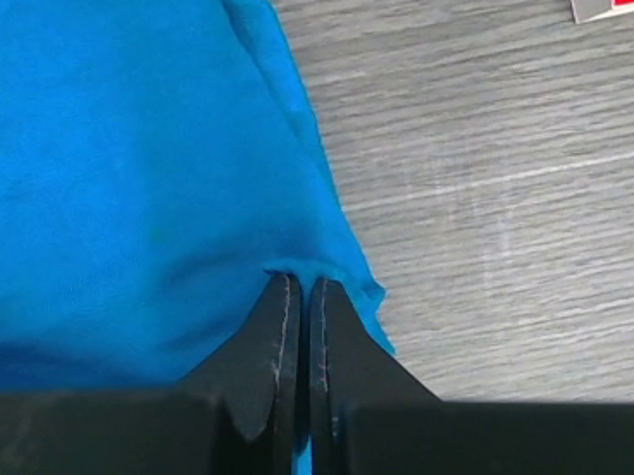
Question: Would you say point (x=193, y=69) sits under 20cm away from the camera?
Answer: yes

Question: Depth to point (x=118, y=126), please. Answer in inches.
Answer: 6.2in

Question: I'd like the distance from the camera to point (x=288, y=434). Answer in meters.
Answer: 0.073m

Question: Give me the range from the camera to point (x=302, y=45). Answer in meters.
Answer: 0.163m

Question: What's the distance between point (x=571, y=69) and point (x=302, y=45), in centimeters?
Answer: 6.7cm

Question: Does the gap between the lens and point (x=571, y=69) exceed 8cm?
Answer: yes

